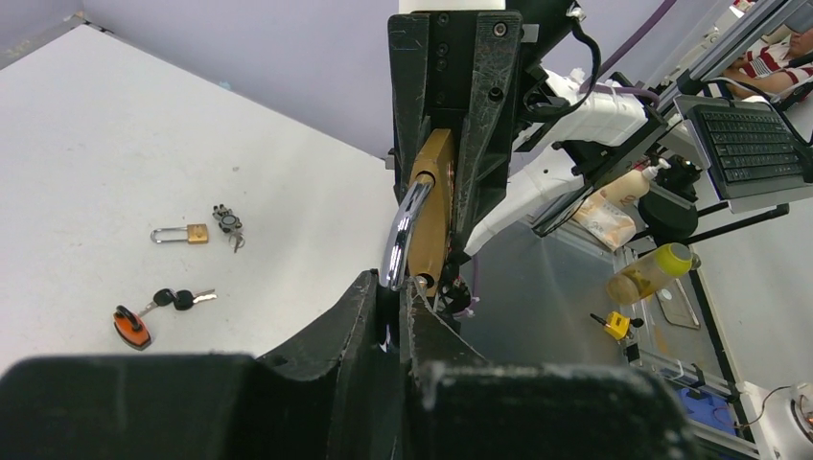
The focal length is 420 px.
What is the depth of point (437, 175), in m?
0.177
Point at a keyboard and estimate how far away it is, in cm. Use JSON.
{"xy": [757, 155], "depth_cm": 65.3}
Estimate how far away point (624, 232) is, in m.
0.993
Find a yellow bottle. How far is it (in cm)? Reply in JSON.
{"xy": [664, 264], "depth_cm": 80.3}
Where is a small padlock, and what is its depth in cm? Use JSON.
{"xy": [196, 230], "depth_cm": 61.5}
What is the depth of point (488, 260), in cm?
83.2
